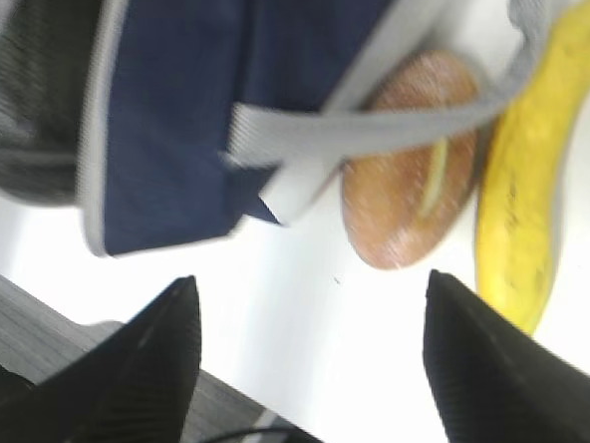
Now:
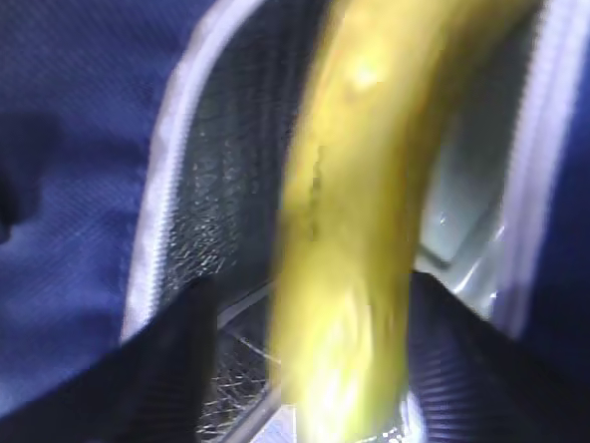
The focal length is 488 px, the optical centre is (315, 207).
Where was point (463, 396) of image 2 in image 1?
on the gripper
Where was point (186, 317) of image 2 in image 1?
on the gripper
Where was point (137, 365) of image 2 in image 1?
on the gripper
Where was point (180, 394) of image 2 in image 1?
on the gripper
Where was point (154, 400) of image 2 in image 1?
on the gripper
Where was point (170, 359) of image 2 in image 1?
on the gripper
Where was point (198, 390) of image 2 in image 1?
on the gripper
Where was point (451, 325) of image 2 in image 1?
on the gripper
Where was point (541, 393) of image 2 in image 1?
on the gripper
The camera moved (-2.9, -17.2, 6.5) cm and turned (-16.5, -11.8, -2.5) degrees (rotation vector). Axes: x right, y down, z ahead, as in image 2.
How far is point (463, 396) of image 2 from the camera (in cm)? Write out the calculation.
Same point in image 1: it moves with the camera, so can't triangulate
Depth by eye ≈ 8.6 cm
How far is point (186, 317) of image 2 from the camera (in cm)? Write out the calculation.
Same point in image 1: it moves with the camera, so can't triangulate
Depth by eye ≈ 9.8 cm
